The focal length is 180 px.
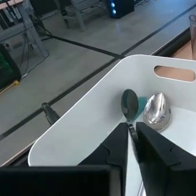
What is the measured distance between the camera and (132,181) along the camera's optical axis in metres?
0.193

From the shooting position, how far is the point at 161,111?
23.4cm

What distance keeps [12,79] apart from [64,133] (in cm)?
248.3

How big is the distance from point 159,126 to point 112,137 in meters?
0.170

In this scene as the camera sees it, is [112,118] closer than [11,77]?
Yes

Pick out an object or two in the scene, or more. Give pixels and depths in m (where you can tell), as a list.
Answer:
- silver spoon (156, 111): 0.236 m
- dark spoon (129, 103)

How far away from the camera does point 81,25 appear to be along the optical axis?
3329mm

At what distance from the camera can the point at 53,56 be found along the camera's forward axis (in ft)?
9.183

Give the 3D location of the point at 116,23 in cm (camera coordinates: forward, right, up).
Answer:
(325.7, 34.5, 137.8)

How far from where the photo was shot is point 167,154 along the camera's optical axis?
63mm

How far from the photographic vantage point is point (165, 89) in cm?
24.9

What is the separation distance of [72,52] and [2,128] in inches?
57.90

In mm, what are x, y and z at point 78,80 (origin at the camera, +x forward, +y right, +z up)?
(2068, -221, 197)

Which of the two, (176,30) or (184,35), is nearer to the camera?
(184,35)

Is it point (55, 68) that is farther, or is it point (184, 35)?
point (55, 68)

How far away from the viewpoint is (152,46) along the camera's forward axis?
88.22 inches

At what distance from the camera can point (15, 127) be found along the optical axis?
1724 mm

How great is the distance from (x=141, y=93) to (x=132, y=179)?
0.127m
